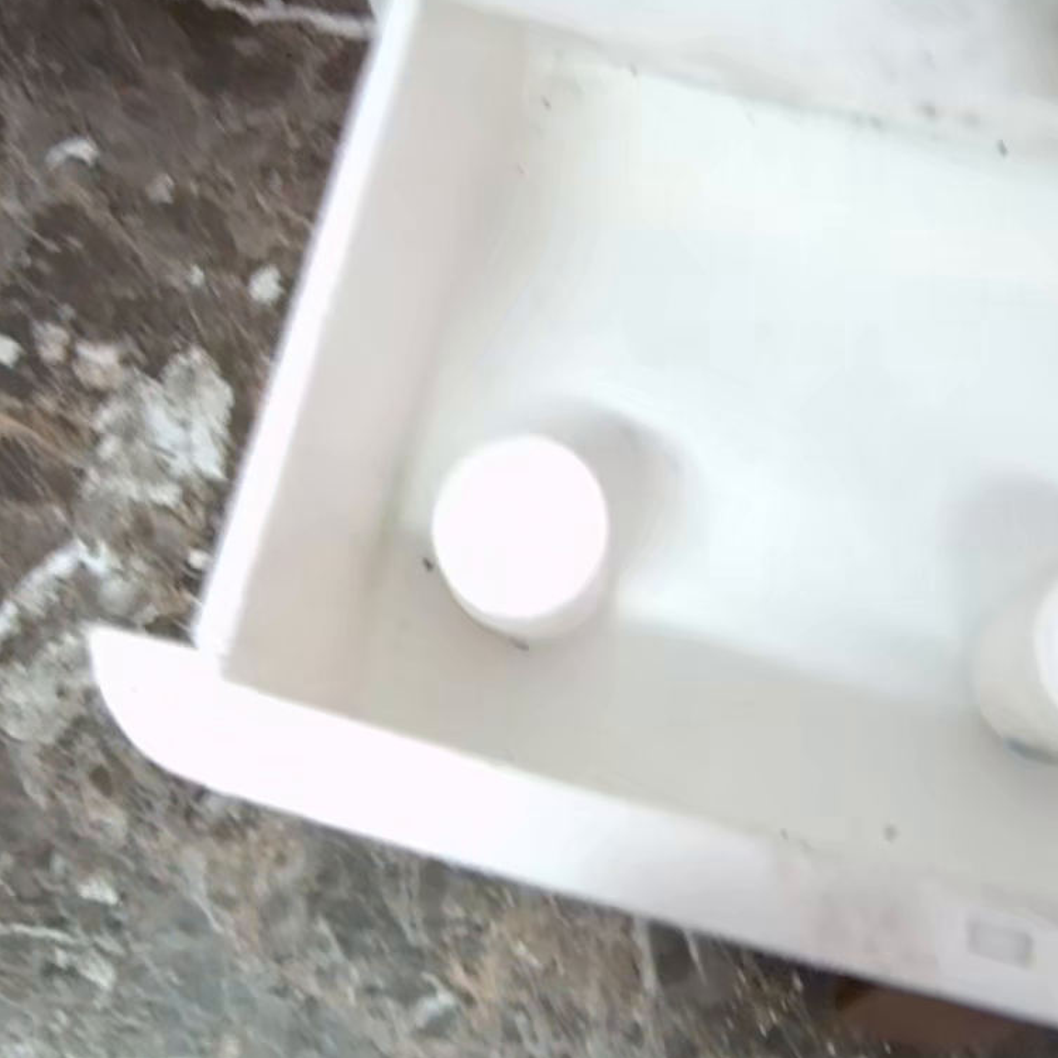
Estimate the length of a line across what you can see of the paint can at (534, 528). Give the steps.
True size ≈ 3.4 cm
Opposite edges: (459, 604), (593, 470)
Size in the image = √((593 − 459)² + (604 − 470)²) = 190 px
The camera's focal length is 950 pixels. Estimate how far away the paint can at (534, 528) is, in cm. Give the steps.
Distance = focal length × true size / size in the image = 950 × 3.4 / 190 = 17.0 cm
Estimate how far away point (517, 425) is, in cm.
21.6
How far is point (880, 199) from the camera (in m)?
0.227
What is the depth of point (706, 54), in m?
0.154
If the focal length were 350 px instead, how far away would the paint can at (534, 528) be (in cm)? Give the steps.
Distance = focal length × true size / size in the image = 350 × 3.4 / 190 = 6.3 cm
